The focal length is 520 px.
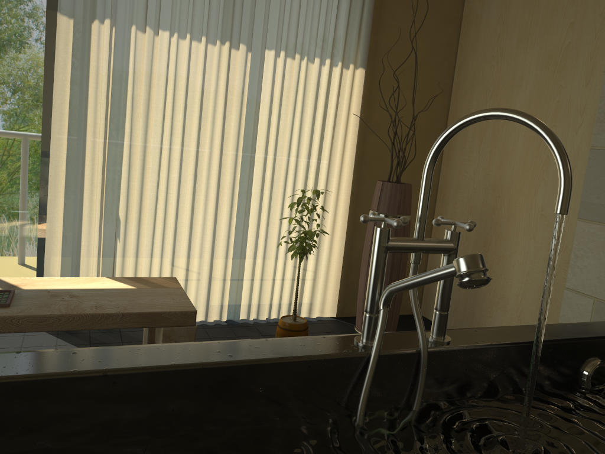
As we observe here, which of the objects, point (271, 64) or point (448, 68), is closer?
point (271, 64)

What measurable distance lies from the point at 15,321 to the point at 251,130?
164cm

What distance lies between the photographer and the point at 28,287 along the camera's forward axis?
220 cm

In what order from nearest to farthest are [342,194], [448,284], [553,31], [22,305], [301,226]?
[448,284], [22,305], [301,226], [553,31], [342,194]

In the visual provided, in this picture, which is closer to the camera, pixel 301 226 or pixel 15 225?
pixel 301 226

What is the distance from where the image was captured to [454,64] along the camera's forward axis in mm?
3548

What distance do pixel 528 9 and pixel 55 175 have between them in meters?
2.75

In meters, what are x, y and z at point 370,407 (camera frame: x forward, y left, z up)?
(0.98, -0.13, -0.35)

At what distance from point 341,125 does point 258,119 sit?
54 centimetres

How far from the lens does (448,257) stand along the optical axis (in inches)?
40.7

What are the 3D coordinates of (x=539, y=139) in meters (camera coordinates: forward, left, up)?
(2.88, -1.30, 0.43)

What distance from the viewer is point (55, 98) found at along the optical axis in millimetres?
2623

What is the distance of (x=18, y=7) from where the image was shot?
267 centimetres

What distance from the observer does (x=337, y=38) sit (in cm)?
314

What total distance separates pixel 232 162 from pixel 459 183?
1.51m

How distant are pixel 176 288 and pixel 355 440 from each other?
5.56 feet

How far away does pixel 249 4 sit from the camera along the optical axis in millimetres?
2919

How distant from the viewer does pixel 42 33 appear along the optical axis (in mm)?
2731

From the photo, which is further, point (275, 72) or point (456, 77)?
point (456, 77)

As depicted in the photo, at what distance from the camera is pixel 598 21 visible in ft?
8.47

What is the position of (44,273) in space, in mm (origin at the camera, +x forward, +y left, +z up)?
(2739, 1352, -284)

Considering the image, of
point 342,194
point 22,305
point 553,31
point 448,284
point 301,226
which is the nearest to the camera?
point 448,284

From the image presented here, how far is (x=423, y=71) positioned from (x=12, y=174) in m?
2.55
